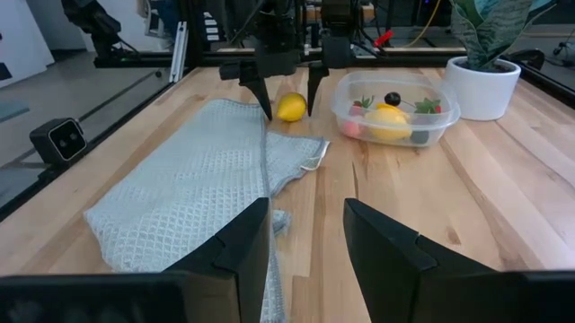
Spin the picture a full turn in its own plane. Which side of the yellow lemon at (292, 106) is the dark berry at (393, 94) on then, left or right?
Options: right | left
right
If a robot mixed up left and right and fetched what it thought was the left one of the dark berry and the yellow lemon in this image, which would it bring, the yellow lemon or the dark berry?
Options: the yellow lemon | the dark berry
the dark berry
